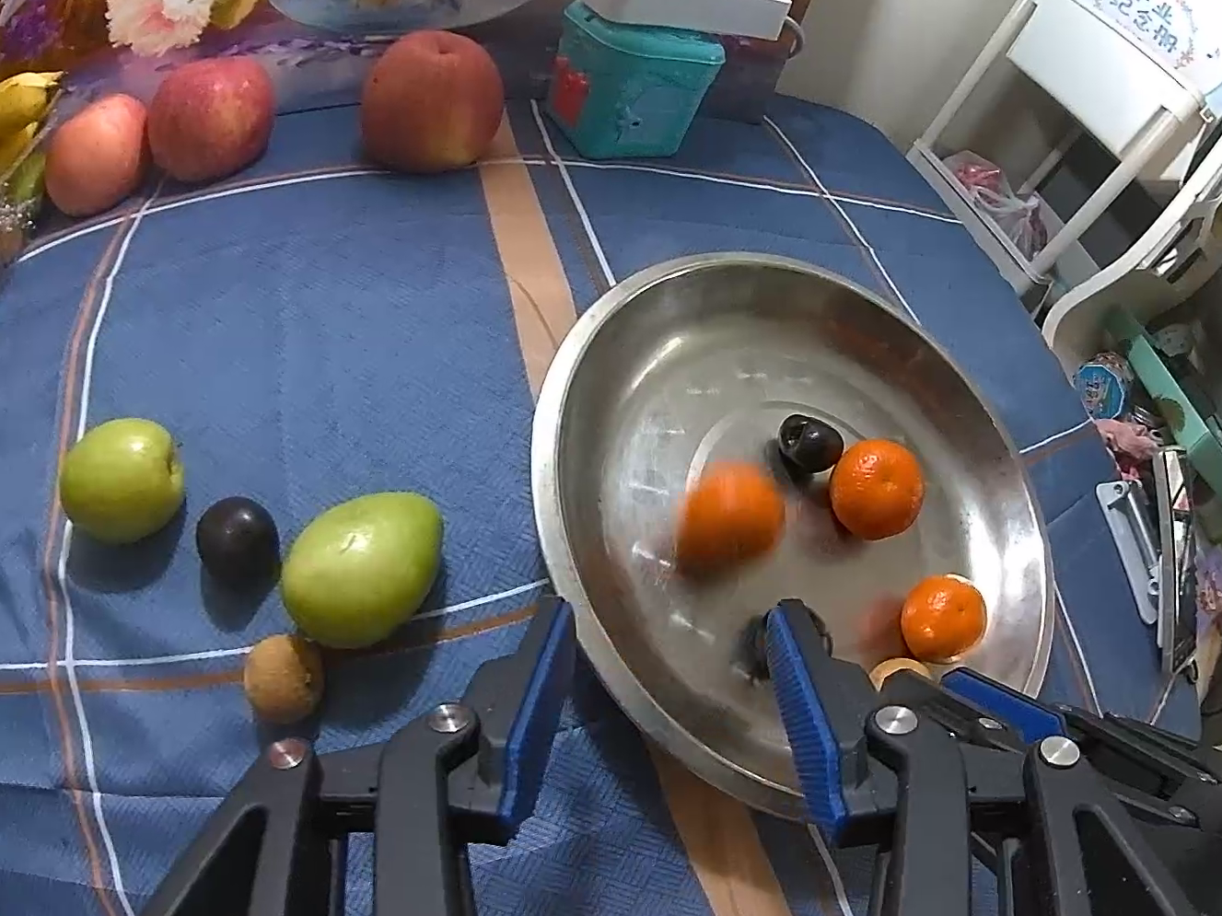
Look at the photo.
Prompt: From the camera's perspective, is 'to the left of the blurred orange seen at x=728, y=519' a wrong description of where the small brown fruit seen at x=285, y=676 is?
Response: no

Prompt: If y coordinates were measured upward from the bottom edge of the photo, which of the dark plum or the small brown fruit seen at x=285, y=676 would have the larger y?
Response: the dark plum

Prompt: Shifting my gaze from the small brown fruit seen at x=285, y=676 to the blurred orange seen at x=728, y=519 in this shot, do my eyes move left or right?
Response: right

